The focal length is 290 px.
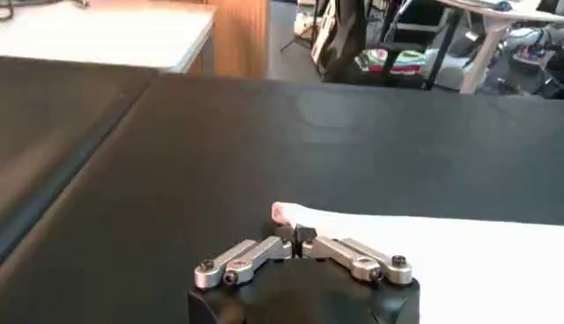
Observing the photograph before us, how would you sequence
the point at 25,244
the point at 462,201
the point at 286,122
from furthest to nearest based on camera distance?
the point at 286,122 > the point at 462,201 > the point at 25,244

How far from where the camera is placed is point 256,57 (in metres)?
1.025

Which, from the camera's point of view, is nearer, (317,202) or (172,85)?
(317,202)

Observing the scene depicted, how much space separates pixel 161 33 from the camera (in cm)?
63.8

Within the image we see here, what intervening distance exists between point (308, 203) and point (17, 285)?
21.4cm

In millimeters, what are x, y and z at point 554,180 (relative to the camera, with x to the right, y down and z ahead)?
(297, 19, 313)

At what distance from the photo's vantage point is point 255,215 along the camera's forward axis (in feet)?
0.821

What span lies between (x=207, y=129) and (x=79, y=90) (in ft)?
0.659

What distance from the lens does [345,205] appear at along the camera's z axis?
26.6 centimetres

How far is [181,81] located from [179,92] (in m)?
0.035

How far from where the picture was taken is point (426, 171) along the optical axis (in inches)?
12.27

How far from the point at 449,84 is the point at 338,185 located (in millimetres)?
2934

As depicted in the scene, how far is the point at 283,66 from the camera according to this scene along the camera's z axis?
2.937m

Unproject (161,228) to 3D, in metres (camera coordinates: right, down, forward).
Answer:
(-0.095, 0.053, 0.231)

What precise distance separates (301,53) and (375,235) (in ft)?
10.998

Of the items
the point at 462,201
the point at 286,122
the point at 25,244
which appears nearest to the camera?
the point at 25,244

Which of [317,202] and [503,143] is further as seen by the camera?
[503,143]

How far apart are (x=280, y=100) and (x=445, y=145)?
0.724 ft

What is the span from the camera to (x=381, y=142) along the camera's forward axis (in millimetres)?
349

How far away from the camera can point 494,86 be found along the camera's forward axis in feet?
8.663

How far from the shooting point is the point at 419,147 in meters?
0.345

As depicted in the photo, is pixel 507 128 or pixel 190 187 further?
pixel 507 128

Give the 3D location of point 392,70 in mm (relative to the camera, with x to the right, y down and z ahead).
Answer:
(575, -468, 1481)
